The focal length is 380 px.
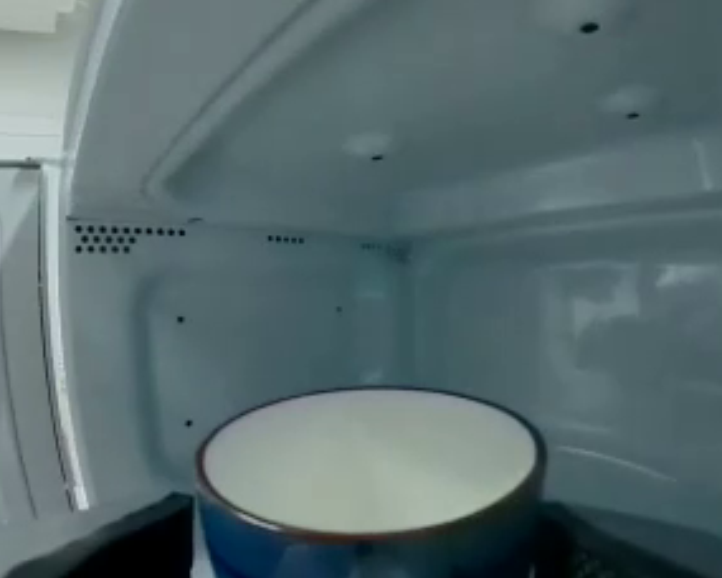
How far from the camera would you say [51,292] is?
17.3 cm

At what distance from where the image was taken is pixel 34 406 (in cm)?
16.8

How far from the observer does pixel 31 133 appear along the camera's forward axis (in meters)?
2.144

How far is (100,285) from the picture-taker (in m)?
0.189

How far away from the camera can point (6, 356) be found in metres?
0.159

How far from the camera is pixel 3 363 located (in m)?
0.158

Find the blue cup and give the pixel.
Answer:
(363,518)

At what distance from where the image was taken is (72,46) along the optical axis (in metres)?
2.279

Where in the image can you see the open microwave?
(632, 49)

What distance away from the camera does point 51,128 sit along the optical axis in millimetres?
2234
